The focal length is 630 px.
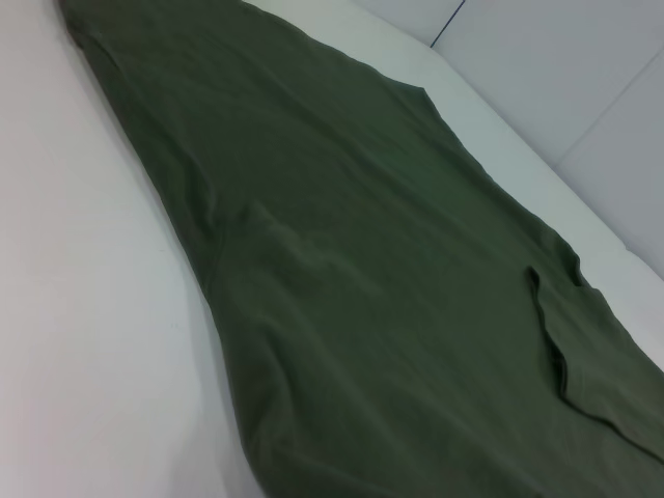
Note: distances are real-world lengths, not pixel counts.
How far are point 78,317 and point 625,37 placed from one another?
3.351ft

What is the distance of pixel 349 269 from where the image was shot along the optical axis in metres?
0.372

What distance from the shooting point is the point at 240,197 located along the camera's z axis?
14.36 inches

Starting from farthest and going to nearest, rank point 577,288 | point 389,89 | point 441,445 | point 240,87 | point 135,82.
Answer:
1. point 389,89
2. point 577,288
3. point 240,87
4. point 135,82
5. point 441,445

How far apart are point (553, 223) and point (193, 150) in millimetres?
548

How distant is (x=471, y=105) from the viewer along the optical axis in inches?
41.85

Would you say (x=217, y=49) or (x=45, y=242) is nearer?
(x=45, y=242)

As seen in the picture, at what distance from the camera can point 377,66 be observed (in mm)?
858

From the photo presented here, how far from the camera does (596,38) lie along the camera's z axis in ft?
3.418

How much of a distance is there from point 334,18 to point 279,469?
0.815 metres

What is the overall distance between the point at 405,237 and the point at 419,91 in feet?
1.414

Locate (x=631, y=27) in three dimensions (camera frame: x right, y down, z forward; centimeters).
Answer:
(48.0, -35.5, 100.0)

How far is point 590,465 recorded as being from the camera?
0.375 meters

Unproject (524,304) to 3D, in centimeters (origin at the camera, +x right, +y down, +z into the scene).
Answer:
(15.8, 4.1, 50.4)

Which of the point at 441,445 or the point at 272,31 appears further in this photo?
the point at 272,31

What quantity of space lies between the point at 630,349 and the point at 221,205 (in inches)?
15.77

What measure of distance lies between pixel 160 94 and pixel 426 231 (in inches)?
8.93

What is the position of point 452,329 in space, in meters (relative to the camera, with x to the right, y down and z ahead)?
(0.081, 0.048, 0.400)

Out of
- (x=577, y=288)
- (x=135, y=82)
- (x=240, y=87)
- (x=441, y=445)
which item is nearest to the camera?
(x=441, y=445)

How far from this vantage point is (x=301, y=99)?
0.572 metres

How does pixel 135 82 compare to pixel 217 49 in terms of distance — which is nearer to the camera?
pixel 135 82

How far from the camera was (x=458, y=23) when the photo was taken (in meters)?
1.250

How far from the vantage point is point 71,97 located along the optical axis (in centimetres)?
35.0
